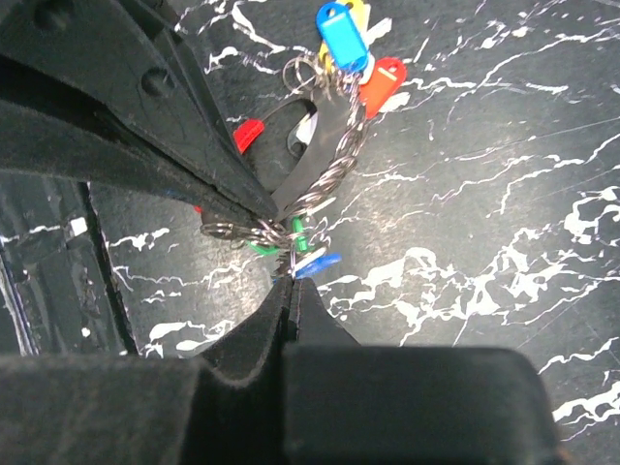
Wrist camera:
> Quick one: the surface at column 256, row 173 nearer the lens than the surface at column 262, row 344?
no
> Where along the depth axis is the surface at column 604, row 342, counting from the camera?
Estimated at 29 cm.
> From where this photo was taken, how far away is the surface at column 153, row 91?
11 cm or so.
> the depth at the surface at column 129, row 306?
It's 29 cm away.
